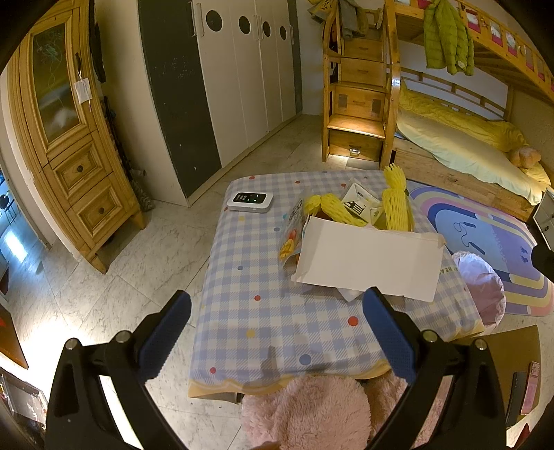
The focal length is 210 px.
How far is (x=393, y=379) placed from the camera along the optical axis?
0.600ft

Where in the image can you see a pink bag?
(481, 287)

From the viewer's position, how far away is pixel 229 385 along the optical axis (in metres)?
0.21

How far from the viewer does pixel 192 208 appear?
1195 millimetres

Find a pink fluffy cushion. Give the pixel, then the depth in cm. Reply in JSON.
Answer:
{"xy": [305, 412], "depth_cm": 15.7}

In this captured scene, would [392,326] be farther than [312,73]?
No

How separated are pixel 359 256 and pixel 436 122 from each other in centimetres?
203.8

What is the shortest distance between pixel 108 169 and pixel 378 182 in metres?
1.14

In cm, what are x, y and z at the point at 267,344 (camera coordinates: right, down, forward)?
(-1.1, 14.2, 25.0)

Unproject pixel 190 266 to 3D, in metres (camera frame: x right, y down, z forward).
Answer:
(-0.382, 0.144, 0.897)

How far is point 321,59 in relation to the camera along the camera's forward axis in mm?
1911

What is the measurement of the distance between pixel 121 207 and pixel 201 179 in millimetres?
529

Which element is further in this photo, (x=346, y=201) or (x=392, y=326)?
(x=346, y=201)

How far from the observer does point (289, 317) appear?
276mm

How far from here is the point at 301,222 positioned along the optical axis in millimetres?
317

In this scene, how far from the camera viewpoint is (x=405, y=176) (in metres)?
1.25

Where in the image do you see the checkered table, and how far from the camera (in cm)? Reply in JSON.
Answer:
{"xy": [256, 312], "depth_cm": 28.7}

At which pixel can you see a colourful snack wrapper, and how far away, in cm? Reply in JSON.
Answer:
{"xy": [293, 232], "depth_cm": 32.5}

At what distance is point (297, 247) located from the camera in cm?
29.7

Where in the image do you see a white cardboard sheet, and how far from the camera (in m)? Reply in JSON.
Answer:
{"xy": [371, 263], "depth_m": 0.243}

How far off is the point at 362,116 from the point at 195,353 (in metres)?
1.77

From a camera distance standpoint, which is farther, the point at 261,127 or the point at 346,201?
the point at 261,127
